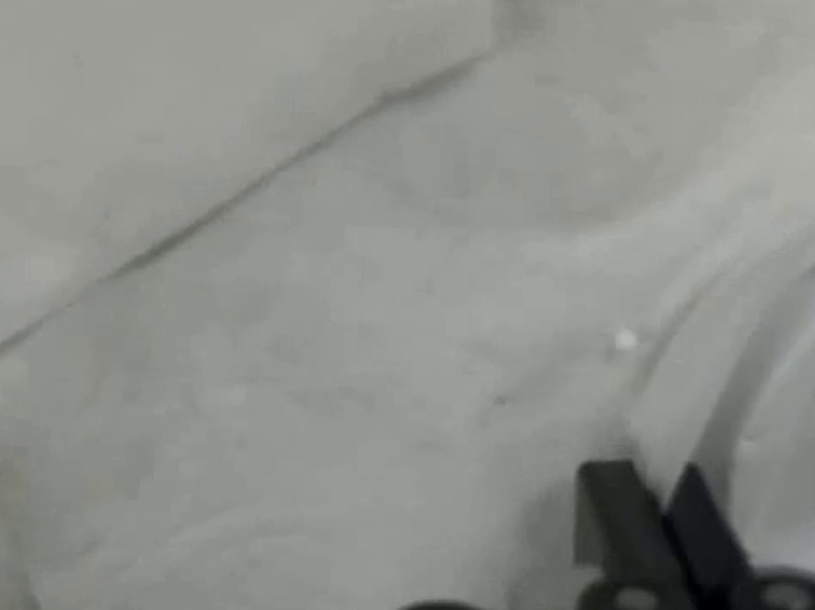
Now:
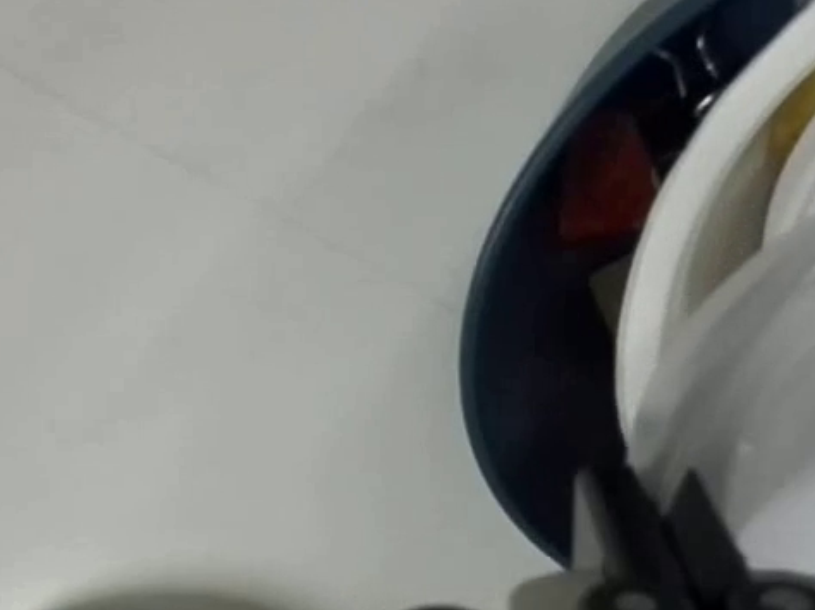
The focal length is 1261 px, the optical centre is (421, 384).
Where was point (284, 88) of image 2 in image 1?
out of view
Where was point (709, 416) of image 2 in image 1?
moved
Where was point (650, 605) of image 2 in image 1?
on the gripper
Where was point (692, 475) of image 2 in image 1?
on the gripper
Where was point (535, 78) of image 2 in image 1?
out of view
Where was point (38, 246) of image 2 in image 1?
out of view
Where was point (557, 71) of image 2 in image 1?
out of view
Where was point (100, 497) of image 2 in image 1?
out of view
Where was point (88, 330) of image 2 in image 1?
out of view
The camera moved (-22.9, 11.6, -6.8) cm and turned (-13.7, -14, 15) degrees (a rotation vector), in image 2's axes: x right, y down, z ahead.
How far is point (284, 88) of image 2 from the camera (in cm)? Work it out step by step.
In image 1: out of view, so can't triangulate
Estimated depth ≈ 27.0 cm
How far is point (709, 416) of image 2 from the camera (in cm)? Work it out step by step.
In image 1: it moved, so can't triangulate
Estimated depth ≈ 17.4 cm
